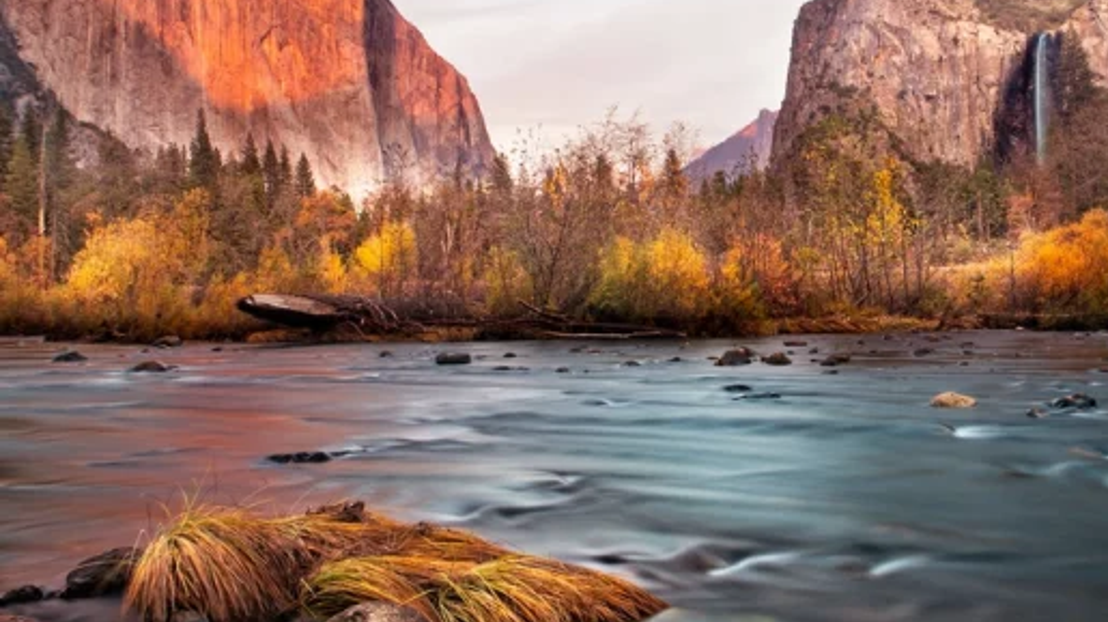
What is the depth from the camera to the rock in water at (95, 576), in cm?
477.0
